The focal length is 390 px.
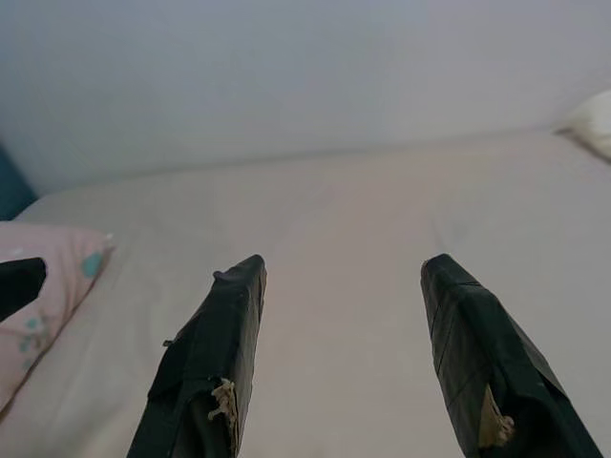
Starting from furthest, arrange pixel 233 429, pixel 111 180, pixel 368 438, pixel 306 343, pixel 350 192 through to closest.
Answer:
pixel 111 180 > pixel 350 192 > pixel 306 343 > pixel 368 438 > pixel 233 429

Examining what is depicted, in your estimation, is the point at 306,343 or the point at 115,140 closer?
the point at 306,343

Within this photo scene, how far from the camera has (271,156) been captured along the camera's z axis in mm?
875

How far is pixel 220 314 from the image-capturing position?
73mm

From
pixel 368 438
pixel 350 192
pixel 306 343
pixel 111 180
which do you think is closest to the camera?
pixel 368 438

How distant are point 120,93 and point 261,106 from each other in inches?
11.75

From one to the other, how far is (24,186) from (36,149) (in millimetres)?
108

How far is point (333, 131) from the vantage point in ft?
2.751

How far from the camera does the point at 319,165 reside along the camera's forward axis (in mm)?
839

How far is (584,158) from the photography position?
73.1 centimetres

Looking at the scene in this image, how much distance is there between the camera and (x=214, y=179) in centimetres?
84.7

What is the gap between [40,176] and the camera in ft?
2.995

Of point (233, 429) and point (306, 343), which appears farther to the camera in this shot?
point (306, 343)

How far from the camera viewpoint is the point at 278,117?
0.826 m

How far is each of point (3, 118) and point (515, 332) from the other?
1076mm

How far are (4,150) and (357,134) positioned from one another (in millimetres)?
800

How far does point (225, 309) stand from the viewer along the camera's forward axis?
0.074 metres

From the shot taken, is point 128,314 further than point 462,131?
No

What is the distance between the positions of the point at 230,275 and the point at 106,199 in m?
0.872

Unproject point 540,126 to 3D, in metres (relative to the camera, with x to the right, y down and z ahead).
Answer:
(0.502, -0.210, 0.827)

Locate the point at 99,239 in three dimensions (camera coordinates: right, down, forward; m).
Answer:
(-0.356, 0.026, 0.666)

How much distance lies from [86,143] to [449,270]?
3.141ft

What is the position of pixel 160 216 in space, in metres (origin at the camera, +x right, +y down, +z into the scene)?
(-0.289, -0.017, 0.770)
